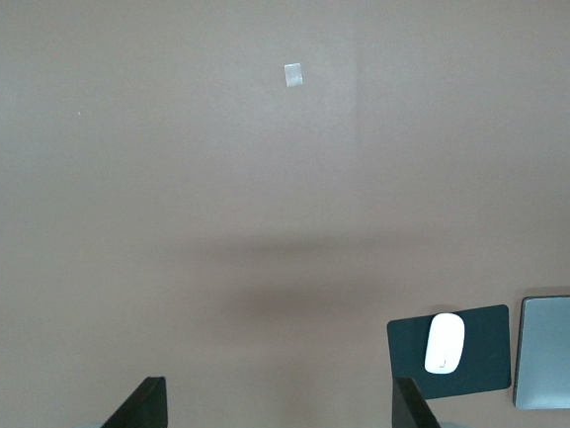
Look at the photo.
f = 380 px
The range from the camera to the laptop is 649 millimeters.
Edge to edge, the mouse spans 59 millimeters.
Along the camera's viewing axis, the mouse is 642 millimeters out.
